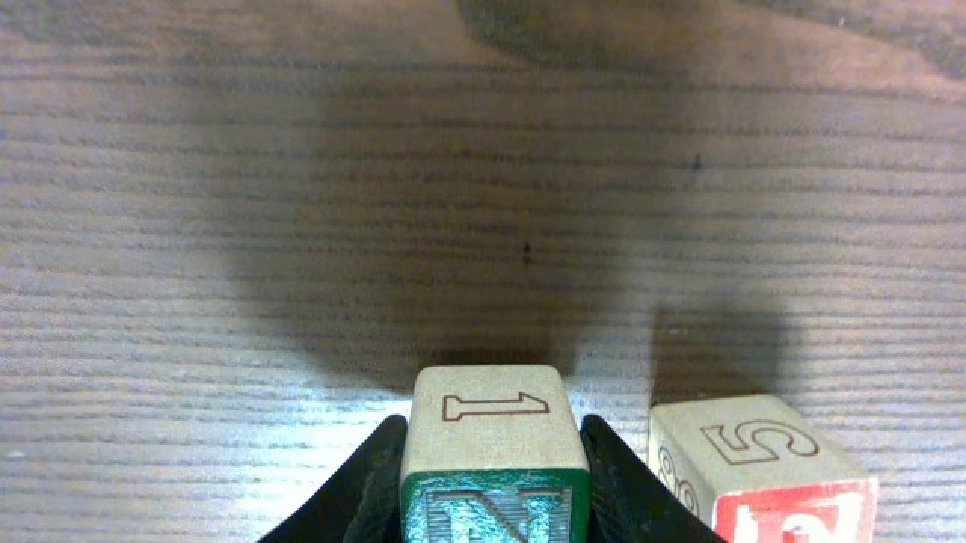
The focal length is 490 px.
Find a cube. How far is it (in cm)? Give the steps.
Location: (494, 477)
Edge pixels: (403, 454), (583, 454)
Apparent size = 583 − 403 = 180 px
True size ≈ 2.9 cm
Depth = focal length × true size / apparent size = 490 × 2.9 / 180 = 7.9 cm
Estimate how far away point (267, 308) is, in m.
0.100
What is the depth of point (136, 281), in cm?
9.7
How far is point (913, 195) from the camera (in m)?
0.104
